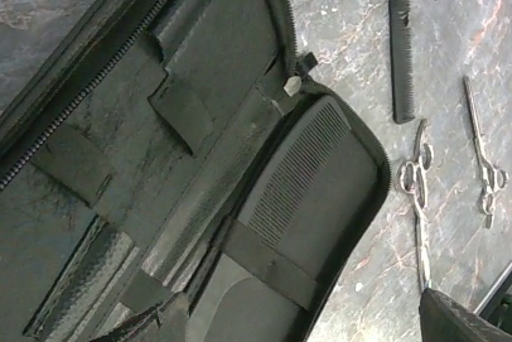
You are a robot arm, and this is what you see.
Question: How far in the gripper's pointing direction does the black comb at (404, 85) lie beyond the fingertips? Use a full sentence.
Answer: Ignoring sideways offset, the black comb at (404, 85) is ahead of the fingertips along the tool axis by 9.8 in.

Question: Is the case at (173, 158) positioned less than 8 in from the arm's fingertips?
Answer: yes

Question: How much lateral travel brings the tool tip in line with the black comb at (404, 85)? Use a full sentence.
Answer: The TCP must translate sideways to align with the black comb at (404, 85), by 2.9 in to the right.

